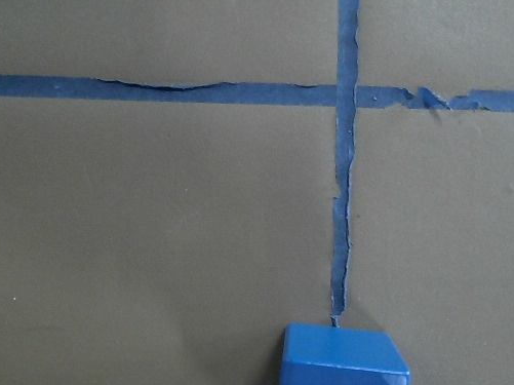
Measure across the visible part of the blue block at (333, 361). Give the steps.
Real span ≈ 4.9 cm
Endpoints: (283, 356), (409, 370)
Span in pixels = √((409 - 283)² + (370 - 356)²) = 127 px
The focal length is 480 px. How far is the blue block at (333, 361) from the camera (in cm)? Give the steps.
Depth = focal length × real span / span in pixels = 480 × 4.9 / 127 = 18.5 cm
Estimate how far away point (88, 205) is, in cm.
22.7
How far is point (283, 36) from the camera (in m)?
0.224
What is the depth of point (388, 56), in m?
0.226
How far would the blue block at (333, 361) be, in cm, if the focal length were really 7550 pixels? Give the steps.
Depth = focal length × real span / span in pixels = 7550 × 4.9 / 127 = 291.3 cm
